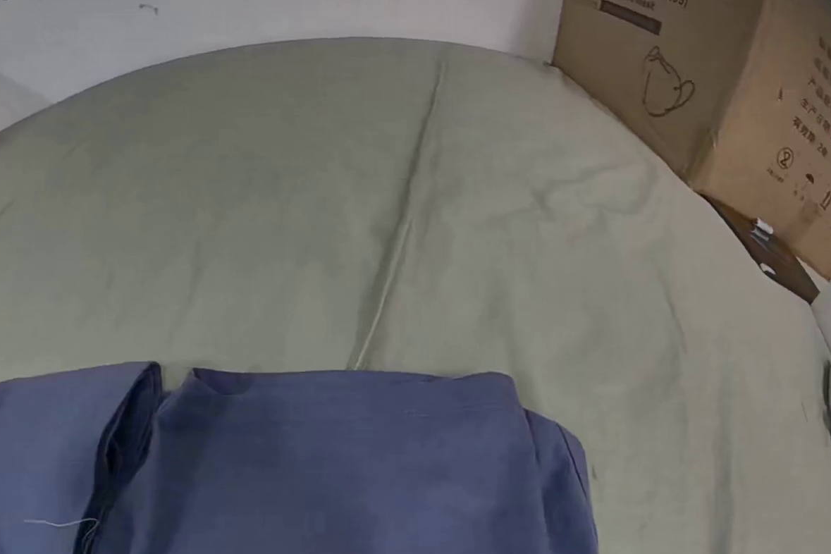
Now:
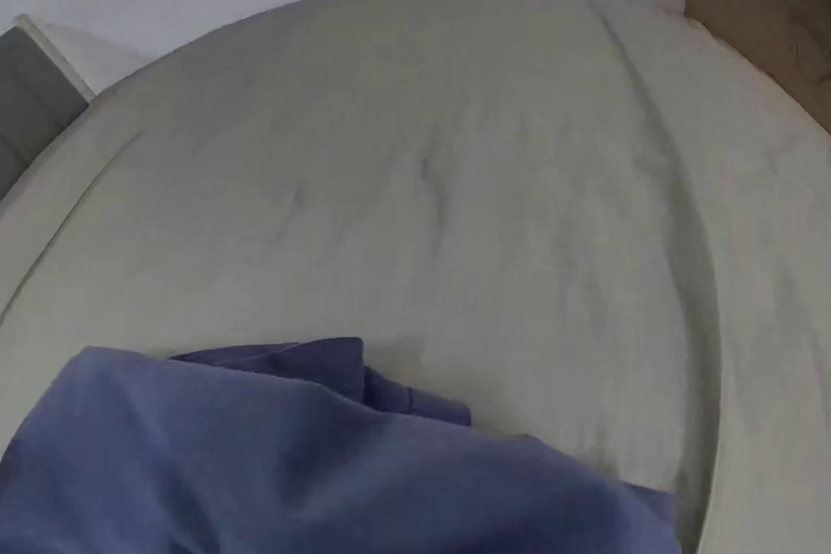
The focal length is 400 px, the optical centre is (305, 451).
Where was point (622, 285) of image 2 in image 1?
[314, 325]
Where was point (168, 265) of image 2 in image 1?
[23, 321]
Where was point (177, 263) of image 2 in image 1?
[30, 320]
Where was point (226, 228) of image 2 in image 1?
[64, 293]
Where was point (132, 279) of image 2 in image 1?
out of view
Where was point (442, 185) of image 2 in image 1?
[208, 260]
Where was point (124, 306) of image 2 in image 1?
out of view
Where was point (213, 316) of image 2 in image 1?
[47, 363]
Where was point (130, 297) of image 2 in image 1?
out of view
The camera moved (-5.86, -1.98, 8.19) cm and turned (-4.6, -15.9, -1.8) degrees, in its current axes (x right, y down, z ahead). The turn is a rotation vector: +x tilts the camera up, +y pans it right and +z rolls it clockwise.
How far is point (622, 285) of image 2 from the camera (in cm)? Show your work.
Match in image 1: (314, 325)
Lens distortion: too large to triangulate
Depth ~ 11.5 cm
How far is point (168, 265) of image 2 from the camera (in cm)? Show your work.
Match in image 1: (23, 321)
Lens distortion: too large to triangulate
Depth ~ 20.7 cm
